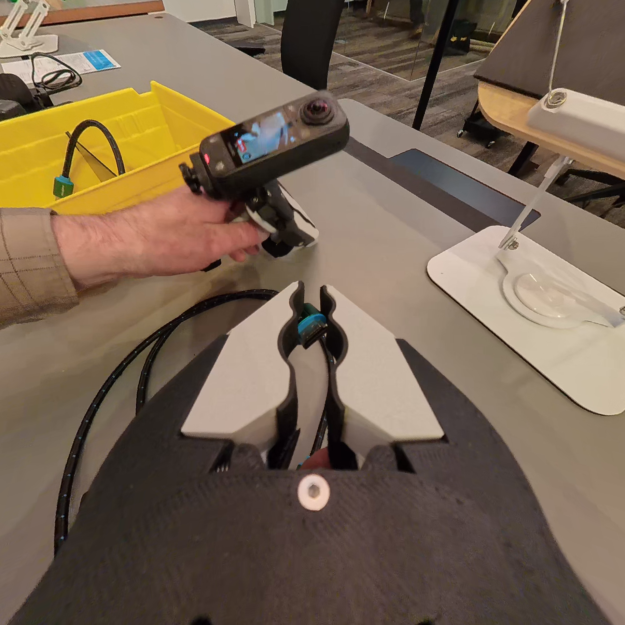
Need depth of the point at (41,560) from the camera. Give it in centimetres.
=> about 18.0 cm
Need depth of the point at (355,18) from the camera. Give it in centimetres.
=> about 411.6 cm
Need depth of the point at (32,21) from the camera. Give it in centimetres.
=> about 81.9 cm
Need depth of the point at (521,186) from the camera. Give it in centimetres.
=> about 44.0 cm
Need depth of the point at (139,88) from the camera. Give it in centimetres.
=> about 68.4 cm
